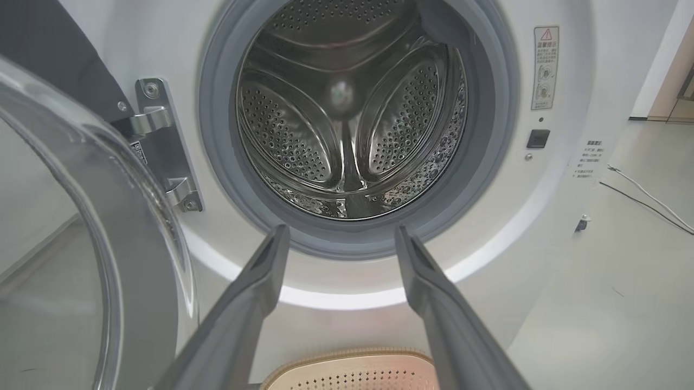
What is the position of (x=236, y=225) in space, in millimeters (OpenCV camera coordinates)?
(-129, 41, 313)

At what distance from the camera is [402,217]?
0.356m

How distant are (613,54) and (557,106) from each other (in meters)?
0.060

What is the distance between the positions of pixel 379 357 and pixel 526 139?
35.0cm

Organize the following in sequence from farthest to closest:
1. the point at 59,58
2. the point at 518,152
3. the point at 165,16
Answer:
1. the point at 518,152
2. the point at 165,16
3. the point at 59,58

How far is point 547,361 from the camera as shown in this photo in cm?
51.1

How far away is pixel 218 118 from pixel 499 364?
0.270 meters

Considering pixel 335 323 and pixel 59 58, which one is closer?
pixel 59 58

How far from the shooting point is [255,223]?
0.312 m

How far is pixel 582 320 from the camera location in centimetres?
59.3

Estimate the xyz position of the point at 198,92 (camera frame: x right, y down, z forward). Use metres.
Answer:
(-0.134, -0.089, 0.239)

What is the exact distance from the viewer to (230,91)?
241mm

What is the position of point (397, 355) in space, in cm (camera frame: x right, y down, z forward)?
(7.4, 24.1, 38.9)

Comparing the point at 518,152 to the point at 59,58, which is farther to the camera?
the point at 518,152

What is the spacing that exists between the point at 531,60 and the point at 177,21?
0.314 metres

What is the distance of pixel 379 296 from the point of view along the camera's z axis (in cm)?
37.3

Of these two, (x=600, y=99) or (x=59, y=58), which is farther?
(x=600, y=99)

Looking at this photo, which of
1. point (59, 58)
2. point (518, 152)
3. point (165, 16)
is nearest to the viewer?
point (59, 58)

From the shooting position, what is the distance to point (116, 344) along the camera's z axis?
0.165 m

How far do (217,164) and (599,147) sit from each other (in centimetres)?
40.1

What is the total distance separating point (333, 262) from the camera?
35.3 cm

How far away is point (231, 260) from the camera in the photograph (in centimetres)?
33.0

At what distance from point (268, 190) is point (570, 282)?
828mm
